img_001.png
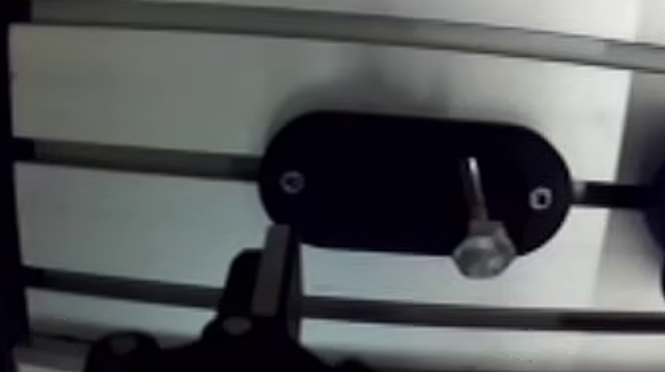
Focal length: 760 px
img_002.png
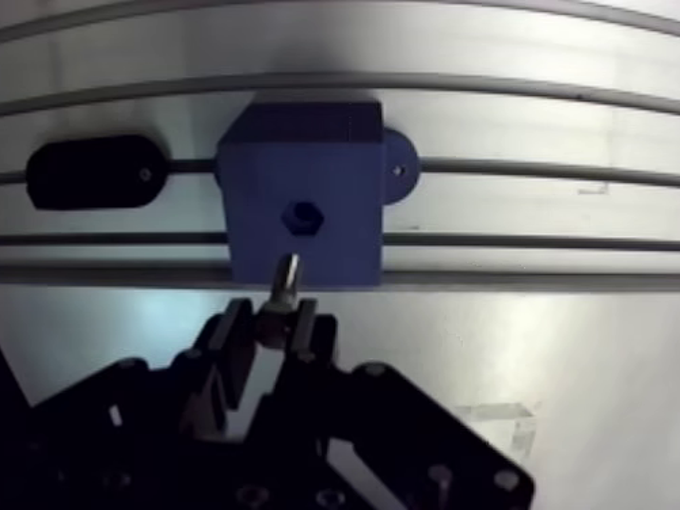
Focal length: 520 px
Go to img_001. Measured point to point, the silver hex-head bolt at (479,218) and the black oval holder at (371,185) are 1.5 inches apart.
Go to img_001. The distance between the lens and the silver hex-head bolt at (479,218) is 8.5 inches.
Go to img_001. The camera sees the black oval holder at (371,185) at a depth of 9.4 inches.
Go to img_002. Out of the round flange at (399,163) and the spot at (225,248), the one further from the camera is the spot at (225,248).
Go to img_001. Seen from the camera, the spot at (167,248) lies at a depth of 10.4 inches.
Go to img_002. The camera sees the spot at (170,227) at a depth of 12.9 inches.
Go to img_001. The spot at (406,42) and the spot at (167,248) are 4.3 inches apart.
